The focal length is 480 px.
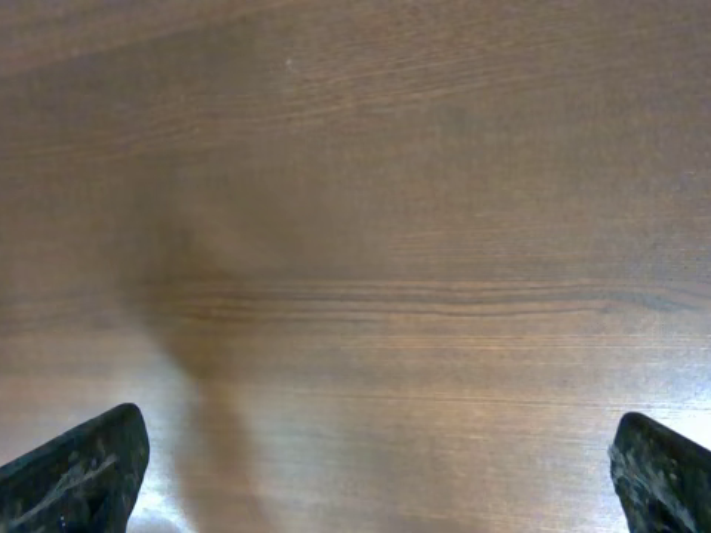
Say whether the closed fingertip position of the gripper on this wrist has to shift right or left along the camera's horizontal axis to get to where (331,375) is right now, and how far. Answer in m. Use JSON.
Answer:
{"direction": "left", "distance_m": 0.027}

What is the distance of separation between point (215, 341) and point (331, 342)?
12.0 cm

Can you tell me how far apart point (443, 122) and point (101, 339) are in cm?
41.3

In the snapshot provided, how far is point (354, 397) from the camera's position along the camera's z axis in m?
0.431

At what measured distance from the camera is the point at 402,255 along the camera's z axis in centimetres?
40.1

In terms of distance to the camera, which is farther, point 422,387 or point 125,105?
point 125,105

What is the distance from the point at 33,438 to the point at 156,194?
335 millimetres

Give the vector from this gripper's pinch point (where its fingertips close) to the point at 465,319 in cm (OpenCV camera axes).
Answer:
(8.5, 0.9, 29.4)

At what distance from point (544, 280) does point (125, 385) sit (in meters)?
0.431

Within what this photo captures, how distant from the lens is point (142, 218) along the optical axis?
48.5cm

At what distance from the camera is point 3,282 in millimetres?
559

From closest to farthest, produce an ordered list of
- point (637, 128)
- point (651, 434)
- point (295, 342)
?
point (651, 434)
point (637, 128)
point (295, 342)

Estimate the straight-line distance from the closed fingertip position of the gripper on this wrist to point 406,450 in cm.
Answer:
35.2

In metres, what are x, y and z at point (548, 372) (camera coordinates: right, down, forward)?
(0.153, 0.084, 0.372)

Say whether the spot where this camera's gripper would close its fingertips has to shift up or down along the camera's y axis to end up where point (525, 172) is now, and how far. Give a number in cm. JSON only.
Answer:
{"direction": "up", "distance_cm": 10.7}

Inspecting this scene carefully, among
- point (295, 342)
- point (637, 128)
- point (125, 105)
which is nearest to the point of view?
point (637, 128)

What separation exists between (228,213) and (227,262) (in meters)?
0.046

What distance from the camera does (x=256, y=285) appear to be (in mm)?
450

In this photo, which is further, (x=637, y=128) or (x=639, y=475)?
(x=637, y=128)

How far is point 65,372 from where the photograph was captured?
543 millimetres

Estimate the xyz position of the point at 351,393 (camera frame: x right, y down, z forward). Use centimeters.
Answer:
(-0.3, 11.3, 43.1)

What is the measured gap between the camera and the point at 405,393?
1.358 feet

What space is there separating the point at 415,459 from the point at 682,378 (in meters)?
0.222

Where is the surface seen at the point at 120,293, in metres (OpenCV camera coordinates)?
(-0.239, 0.028, 0.505)

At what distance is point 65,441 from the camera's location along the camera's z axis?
0.263 ft

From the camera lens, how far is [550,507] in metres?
0.384

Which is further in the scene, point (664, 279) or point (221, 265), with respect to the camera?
point (221, 265)
